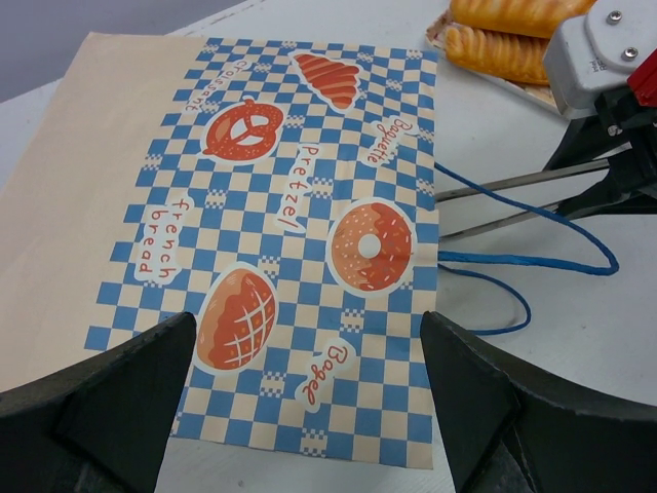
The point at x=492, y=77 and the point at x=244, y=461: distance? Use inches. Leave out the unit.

19.0

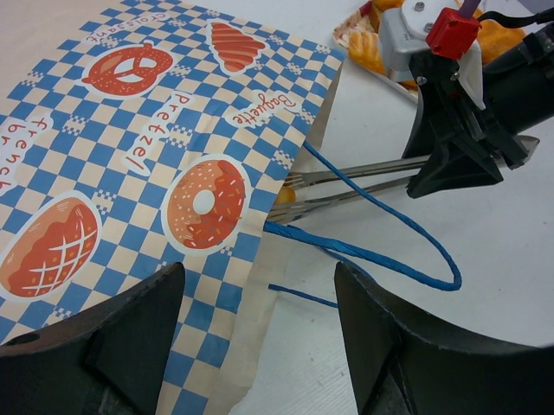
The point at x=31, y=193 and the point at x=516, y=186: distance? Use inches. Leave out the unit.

20.5

